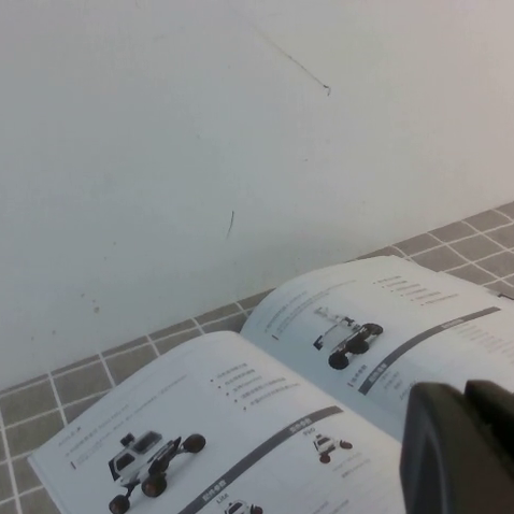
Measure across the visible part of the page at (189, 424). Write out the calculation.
Real size ~ 24.2 cm
Endpoints: (70, 424), (369, 424)
Size in the image = 369 - 70 = 299 px
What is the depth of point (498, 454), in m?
0.085
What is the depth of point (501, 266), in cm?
66.0
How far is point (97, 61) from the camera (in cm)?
51.0
